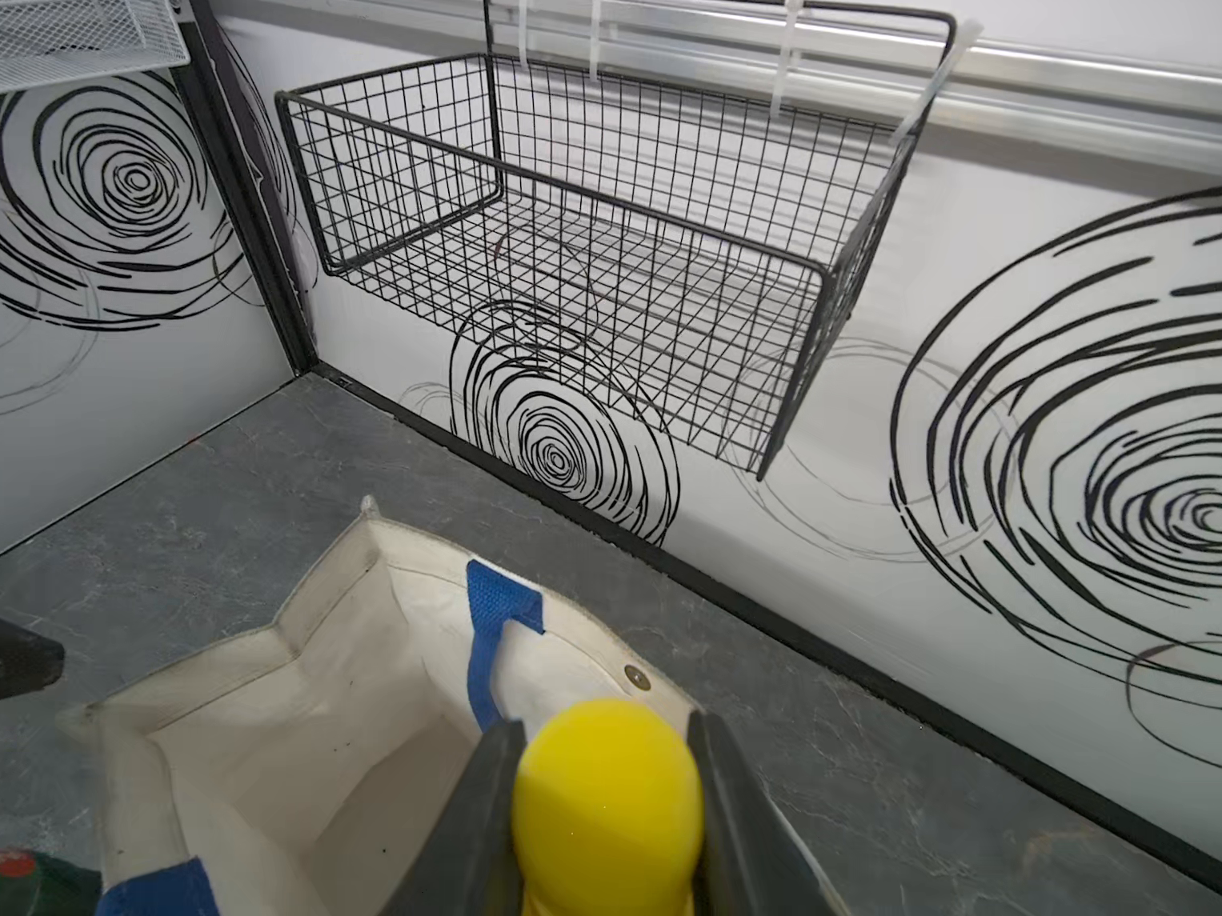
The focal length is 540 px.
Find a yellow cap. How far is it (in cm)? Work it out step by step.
Position in the image: (605, 793)
Endpoints: (512, 808), (702, 808)
Size in the image = 702 - 512 = 190 px
True size ≈ 2.7 cm
Depth = focal length × true size / size in the image = 540 × 2.7 / 190 = 7.7 cm
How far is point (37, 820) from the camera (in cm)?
37.9
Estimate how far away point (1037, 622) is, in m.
0.393
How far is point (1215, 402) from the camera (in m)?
0.276
